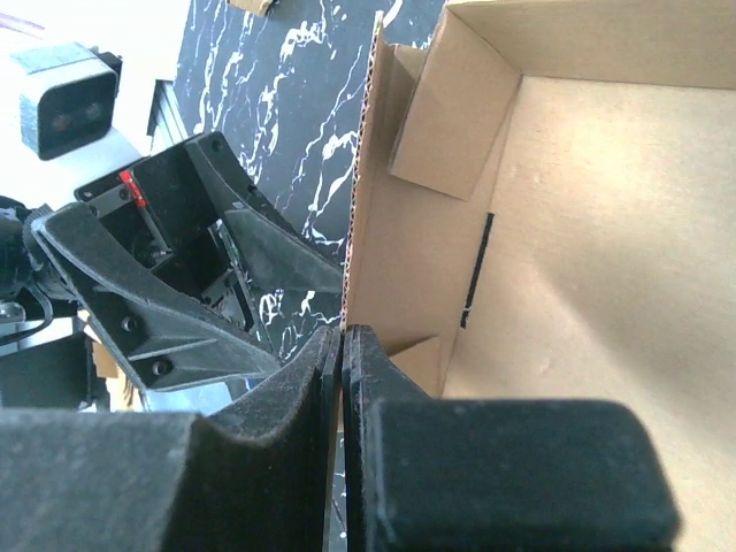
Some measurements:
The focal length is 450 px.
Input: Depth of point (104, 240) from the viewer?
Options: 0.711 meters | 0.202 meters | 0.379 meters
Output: 0.202 meters
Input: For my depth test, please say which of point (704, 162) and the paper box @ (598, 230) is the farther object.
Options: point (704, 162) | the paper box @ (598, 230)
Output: the paper box @ (598, 230)
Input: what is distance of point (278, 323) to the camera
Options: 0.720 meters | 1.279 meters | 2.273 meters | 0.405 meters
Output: 0.405 meters
